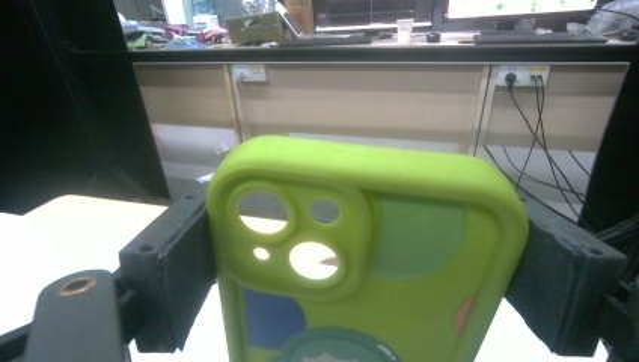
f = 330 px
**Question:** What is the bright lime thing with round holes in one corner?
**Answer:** It is a phone case with cutouts for the camera lenses.

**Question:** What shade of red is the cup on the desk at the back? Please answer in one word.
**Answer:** White

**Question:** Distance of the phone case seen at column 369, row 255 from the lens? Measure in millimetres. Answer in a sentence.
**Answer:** That's 81mm.

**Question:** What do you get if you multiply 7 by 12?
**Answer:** Multiplying 7 by 12 gives 84.

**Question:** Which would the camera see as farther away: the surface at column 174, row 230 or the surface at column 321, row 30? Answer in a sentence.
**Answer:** The more distant is the surface at column 321, row 30.

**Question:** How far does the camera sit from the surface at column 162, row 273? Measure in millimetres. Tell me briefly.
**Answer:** Around 65mm.

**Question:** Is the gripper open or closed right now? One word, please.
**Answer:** Open

